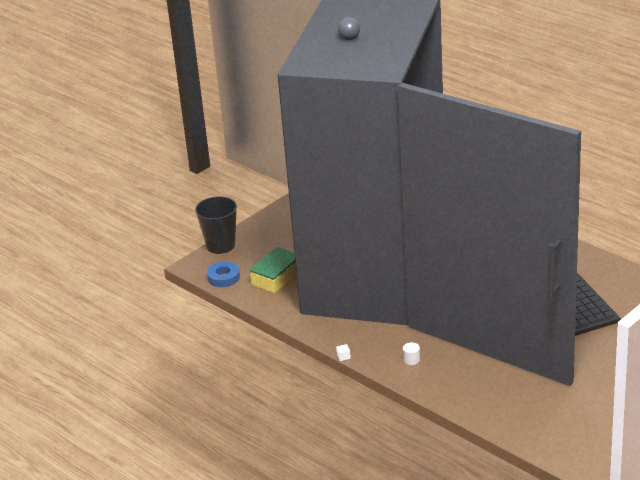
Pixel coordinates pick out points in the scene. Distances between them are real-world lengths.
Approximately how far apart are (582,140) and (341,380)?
1424 mm

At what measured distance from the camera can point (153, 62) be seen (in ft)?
18.636

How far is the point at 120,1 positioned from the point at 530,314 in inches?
144.92

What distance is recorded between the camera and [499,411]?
9.322 feet

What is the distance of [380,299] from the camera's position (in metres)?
3.060

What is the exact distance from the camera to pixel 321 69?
2.836m

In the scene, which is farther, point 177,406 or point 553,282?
point 177,406

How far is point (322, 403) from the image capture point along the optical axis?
156.75 inches

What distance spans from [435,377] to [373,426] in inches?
38.67

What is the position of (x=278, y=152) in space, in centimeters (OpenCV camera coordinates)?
(-13.2, -27.8, 484.1)

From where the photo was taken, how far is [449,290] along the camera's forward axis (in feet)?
9.670

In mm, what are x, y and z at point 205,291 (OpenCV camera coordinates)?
(-243, 109, 3230)

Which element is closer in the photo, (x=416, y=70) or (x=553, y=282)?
(x=553, y=282)

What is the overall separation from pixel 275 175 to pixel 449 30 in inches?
46.77

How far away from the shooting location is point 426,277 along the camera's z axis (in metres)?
2.967

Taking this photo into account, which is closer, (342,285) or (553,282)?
(553,282)

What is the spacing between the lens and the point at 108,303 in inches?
174.01
